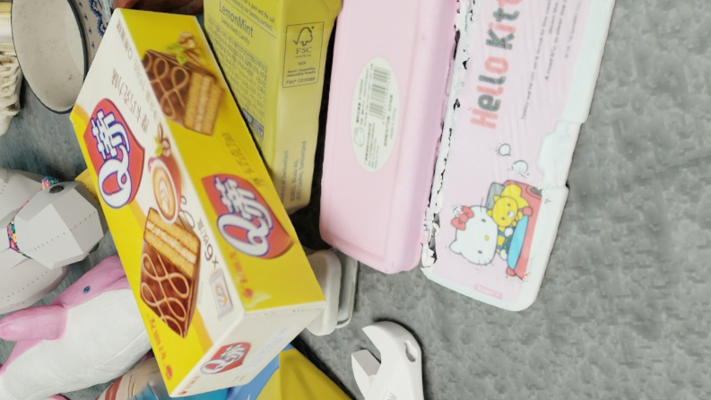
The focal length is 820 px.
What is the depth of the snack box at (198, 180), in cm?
53.2
